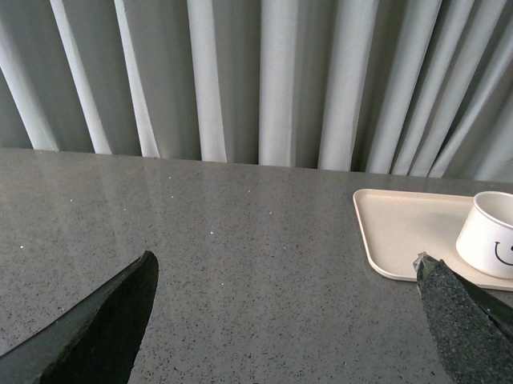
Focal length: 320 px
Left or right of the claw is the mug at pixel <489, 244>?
right
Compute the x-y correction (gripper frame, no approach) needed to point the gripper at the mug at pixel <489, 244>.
29.5 cm right, 19.0 cm down
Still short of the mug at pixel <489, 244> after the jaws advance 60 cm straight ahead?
no
